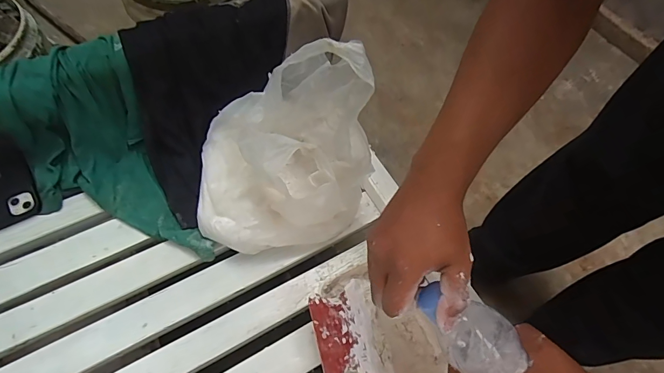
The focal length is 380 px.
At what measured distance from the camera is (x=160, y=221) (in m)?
0.534

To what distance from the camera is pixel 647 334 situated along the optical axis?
1.853 feet

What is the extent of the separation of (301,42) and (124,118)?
0.312 meters

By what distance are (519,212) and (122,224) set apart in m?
0.666

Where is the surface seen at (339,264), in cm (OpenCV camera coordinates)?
(1.1, 11.2, 53.8)

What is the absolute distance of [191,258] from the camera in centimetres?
52.7

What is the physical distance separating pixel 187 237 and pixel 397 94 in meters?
0.936

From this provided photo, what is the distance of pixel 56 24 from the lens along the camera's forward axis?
4.378ft

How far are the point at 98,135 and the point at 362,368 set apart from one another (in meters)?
0.498

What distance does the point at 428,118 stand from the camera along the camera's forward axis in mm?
1178

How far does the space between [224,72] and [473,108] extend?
0.398m

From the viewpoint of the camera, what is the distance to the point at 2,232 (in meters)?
0.526

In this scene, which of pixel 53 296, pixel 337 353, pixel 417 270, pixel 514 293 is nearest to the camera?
pixel 417 270

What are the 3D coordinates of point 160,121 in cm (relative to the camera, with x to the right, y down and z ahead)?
(-25.8, -9.8, 56.7)

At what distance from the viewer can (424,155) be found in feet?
1.114

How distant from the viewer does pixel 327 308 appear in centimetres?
44.6

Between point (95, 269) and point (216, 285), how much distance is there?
0.168 metres

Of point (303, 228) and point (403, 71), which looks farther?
point (403, 71)

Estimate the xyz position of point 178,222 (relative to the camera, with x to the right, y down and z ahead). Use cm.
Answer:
(-21.9, 5.1, 53.8)

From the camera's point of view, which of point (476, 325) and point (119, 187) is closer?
point (476, 325)

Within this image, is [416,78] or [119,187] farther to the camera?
[416,78]

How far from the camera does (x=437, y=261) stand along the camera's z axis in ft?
0.996

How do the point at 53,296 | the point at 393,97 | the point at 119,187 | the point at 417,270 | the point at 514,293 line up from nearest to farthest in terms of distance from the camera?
the point at 417,270 → the point at 53,296 → the point at 119,187 → the point at 514,293 → the point at 393,97
